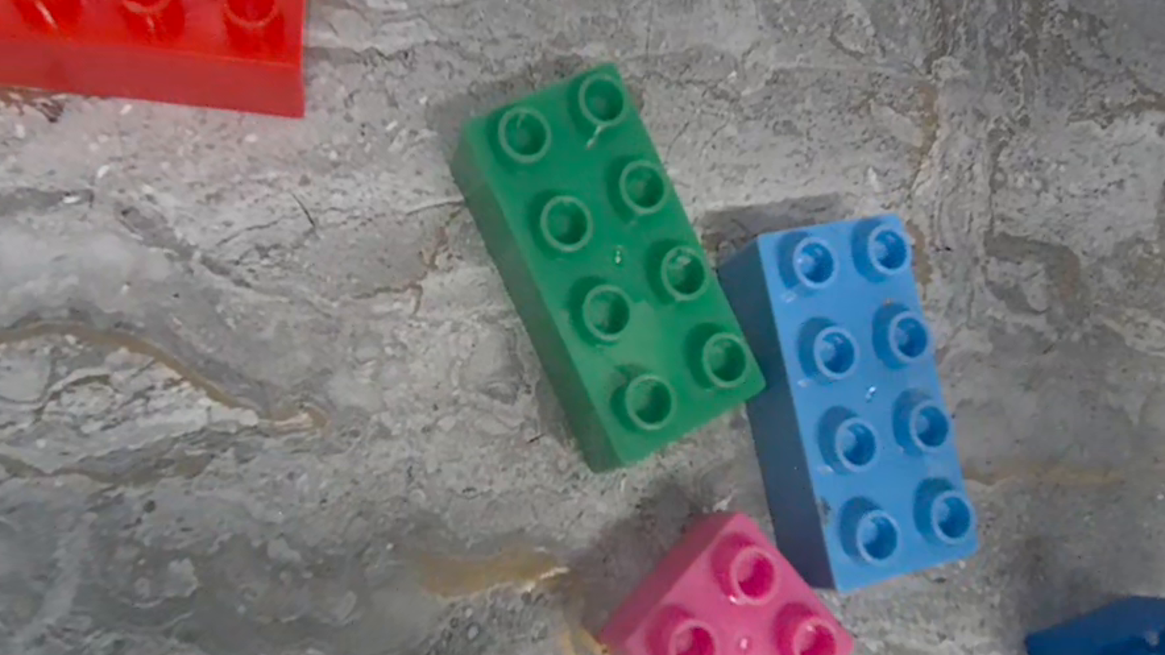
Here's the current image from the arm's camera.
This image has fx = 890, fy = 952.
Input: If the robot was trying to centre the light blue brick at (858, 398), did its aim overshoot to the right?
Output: no
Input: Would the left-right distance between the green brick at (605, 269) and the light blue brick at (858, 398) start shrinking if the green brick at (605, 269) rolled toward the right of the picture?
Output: yes
